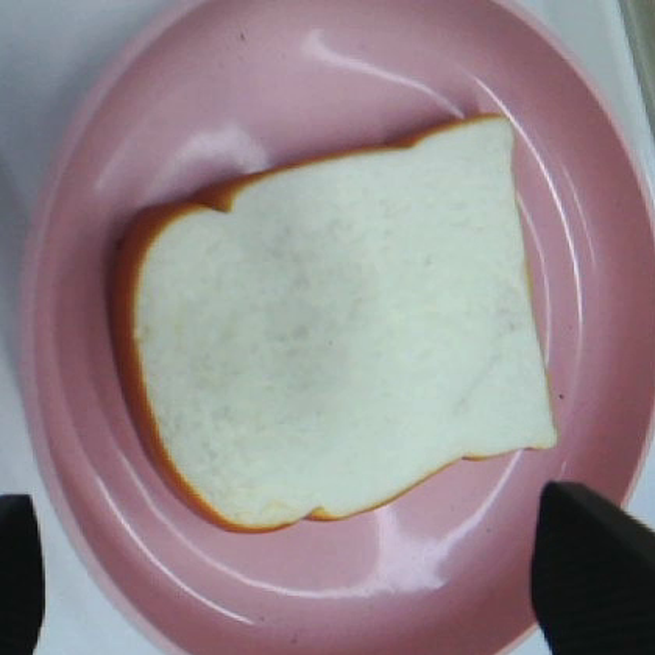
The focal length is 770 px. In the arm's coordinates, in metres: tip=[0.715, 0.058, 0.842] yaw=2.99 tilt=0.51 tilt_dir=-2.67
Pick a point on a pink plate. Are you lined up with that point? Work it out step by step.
Pink plate: at (371, 608)
Where the gripper would land: (132, 432)
Offset right in the image ≈ 0.079 m
Offset up in the image ≈ -0.063 m
Image right, in the arm's axes = (cos(yaw), sin(yaw)) = (cos(2.99), sin(2.99)) = (-0.989, 0.151)
Image up, in the arm's axes = (-sin(yaw), cos(yaw)) = (-0.151, -0.989)
Move = offset right × image right + offset up × image up = 0.079 × (-0.989, 0.151) + (-0.063) × (-0.151, -0.989) = (-0.069, 0.074) m
New position = tip + move = (0.715, 0.058) + (-0.069, 0.074) = (0.646, 0.132) m
Distance to move = √((-0.069)² + 0.074²) = 0.101 m
Lined up (within 0.02 m)? 0.101 ≥ 0.02, so no
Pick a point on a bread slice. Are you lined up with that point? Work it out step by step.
Bread slice: at (326, 342)
Where the gripper would land: (132, 432)
Offset right in the image ≈ 0.049 m
Offset up in the image ≈ 0.025 m
Image right, in the arm's axes = (cos(yaw), sin(yaw)) = (cos(2.99), sin(2.99)) = (-0.989, 0.151)
Image up, in the arm's axes = (-sin(yaw), cos(yaw)) = (-0.151, -0.989)
Move = offset right × image right + offset up × image up = 0.049 × (-0.989, 0.151) + 0.025 × (-0.151, -0.989) = (-0.052, -0.017) m
New position = tip + move = (0.715, 0.058) + (-0.052, -0.017) = (0.663, 0.041) m
Distance to move = √((-0.052)² + (-0.017)²) = 0.055 m
Lined up (within 0.02 m)? 0.055 ≥ 0.02, so no
